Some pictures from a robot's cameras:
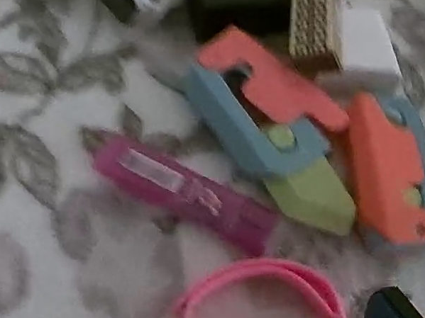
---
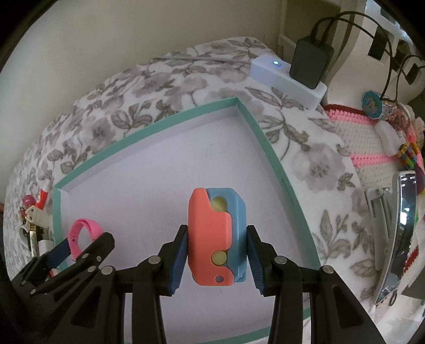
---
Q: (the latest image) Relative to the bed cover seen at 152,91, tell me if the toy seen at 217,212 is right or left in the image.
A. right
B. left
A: A. right
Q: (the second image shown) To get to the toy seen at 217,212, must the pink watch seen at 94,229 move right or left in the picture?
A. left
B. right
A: B. right
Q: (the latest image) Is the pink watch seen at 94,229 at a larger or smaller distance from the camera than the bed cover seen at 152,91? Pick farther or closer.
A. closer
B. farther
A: A. closer
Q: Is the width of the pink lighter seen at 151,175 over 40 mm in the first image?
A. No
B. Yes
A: A. No
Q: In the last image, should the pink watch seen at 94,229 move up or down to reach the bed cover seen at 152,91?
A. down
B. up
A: B. up
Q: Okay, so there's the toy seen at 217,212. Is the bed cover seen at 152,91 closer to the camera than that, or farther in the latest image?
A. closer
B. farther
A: B. farther
